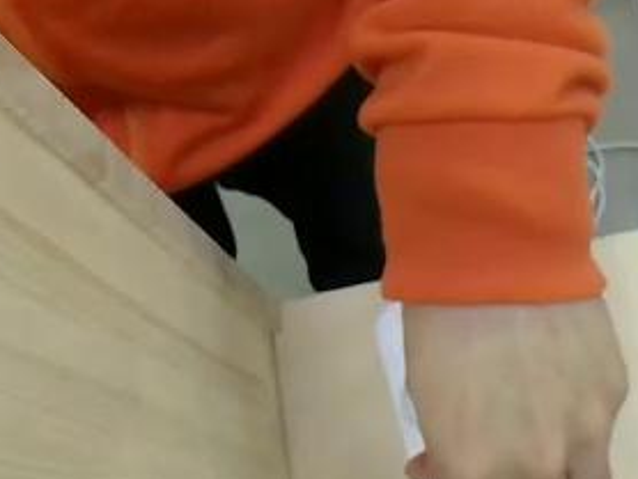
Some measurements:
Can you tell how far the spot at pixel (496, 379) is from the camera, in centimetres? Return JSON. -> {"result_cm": 27}
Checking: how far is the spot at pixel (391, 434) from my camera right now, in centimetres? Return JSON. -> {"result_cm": 41}
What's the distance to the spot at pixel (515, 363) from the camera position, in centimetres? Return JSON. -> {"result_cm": 27}
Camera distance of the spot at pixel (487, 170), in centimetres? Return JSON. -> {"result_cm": 27}
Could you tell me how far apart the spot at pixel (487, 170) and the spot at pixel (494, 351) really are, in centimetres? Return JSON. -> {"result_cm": 6}
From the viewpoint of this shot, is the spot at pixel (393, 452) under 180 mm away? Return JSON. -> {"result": false}
